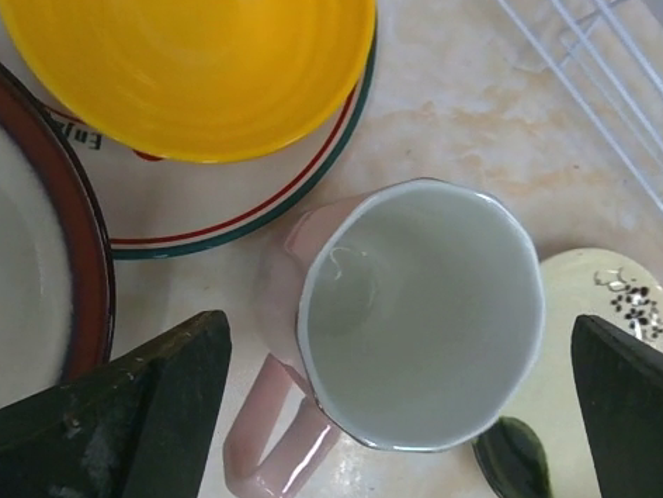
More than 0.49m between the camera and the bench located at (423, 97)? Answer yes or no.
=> No.
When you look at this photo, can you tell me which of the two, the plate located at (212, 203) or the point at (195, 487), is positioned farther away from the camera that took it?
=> The more distant is the plate located at (212, 203).
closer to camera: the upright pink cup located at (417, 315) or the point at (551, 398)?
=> Should be the upright pink cup located at (417, 315).
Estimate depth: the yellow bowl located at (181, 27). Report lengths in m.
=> It's about 0.227m away.
